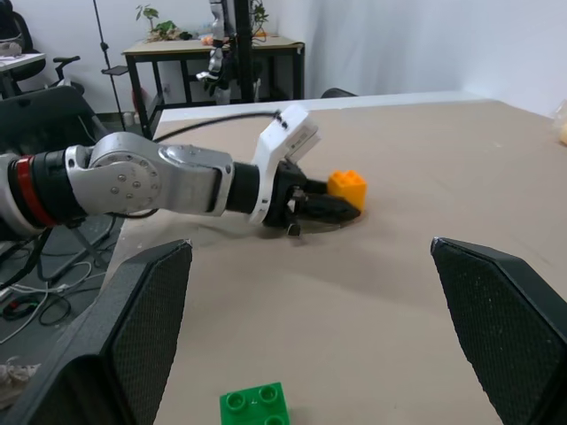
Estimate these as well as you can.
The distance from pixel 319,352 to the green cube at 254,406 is 7.5 cm.
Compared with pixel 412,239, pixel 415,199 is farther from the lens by 6.8 cm.
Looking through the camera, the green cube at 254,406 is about 16.5 cm away.
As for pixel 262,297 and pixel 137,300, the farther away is pixel 262,297.
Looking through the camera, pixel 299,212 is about 34.6 cm away.
